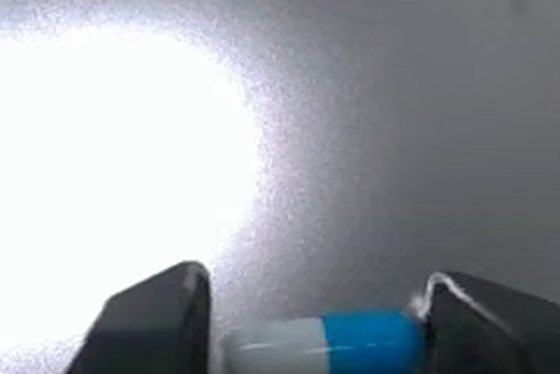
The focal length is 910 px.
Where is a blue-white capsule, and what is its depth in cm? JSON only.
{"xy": [310, 361], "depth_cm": 9.9}
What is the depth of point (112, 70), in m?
0.112
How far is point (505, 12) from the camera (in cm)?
12.1
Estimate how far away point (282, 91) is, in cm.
11.3
